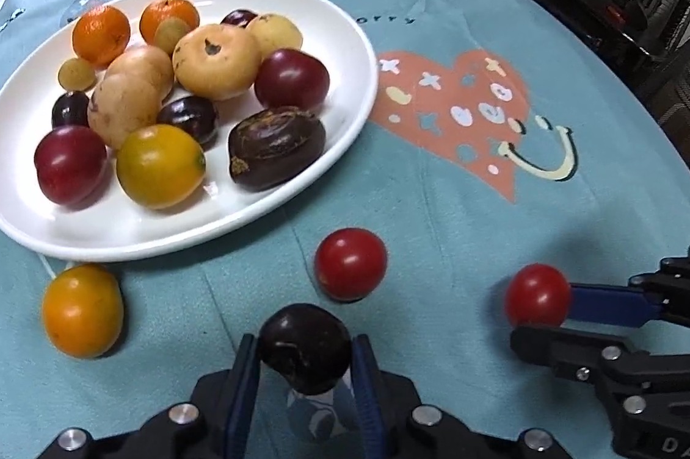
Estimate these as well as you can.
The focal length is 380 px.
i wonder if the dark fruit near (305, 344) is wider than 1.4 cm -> Yes
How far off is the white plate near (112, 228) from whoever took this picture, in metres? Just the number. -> 0.166
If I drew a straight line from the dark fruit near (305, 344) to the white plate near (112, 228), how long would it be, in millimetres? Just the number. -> 114
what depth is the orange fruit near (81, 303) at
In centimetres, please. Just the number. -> 12.9
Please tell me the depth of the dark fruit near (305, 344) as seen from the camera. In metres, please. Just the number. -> 0.116
